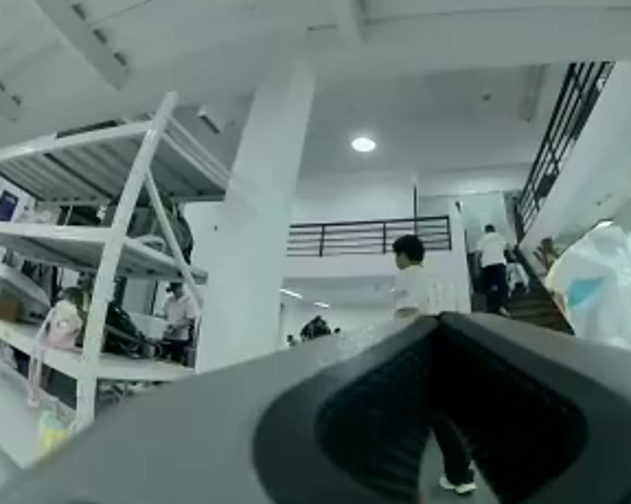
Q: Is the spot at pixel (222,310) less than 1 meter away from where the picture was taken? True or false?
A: false
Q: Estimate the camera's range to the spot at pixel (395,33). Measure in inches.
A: approx. 62.0 inches
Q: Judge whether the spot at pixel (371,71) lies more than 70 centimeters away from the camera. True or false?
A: true
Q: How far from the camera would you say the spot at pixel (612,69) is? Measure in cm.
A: approx. 164.2 centimeters
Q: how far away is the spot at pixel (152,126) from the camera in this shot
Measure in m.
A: approx. 1.226 meters
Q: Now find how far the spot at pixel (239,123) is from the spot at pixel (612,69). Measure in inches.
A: approx. 236.2 inches
